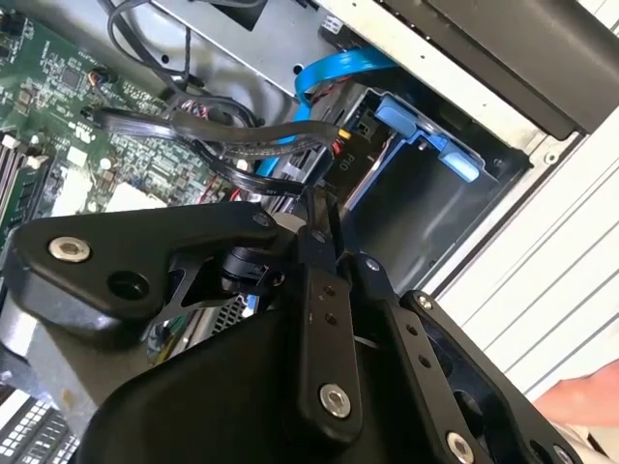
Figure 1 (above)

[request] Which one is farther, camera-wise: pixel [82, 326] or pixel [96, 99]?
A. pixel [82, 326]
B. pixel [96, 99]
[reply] B
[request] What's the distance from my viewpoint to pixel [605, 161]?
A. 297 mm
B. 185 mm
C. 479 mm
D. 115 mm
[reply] A
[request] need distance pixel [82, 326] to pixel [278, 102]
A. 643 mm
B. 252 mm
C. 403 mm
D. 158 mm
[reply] B
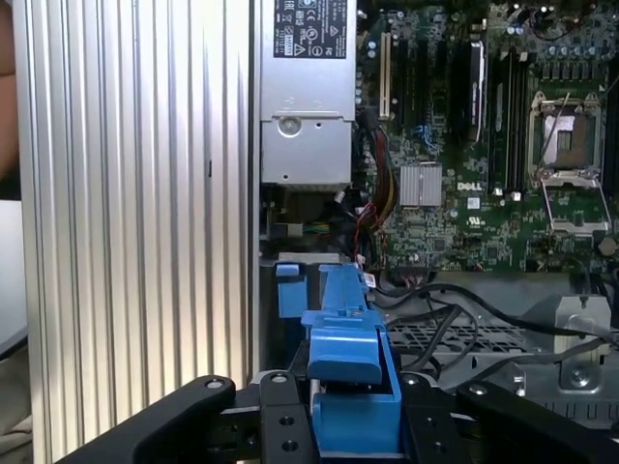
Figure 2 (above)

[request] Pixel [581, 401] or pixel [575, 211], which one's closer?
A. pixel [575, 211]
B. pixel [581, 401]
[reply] B
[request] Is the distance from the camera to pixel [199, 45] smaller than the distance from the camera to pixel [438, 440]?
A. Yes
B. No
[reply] B
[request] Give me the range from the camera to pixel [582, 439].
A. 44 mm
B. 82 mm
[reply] B
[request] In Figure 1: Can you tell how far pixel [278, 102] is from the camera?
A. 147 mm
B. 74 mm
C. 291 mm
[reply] C
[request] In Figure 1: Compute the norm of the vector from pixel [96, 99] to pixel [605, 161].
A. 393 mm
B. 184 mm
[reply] A
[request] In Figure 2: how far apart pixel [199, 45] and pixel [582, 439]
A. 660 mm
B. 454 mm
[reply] B
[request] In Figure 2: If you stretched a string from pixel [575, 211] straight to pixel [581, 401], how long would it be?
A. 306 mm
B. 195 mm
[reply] B
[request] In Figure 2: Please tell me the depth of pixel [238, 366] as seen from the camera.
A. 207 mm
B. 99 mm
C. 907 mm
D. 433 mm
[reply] D
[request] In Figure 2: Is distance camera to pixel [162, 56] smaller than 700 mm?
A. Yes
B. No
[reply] A
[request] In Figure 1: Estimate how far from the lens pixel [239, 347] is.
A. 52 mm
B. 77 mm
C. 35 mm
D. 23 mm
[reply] B
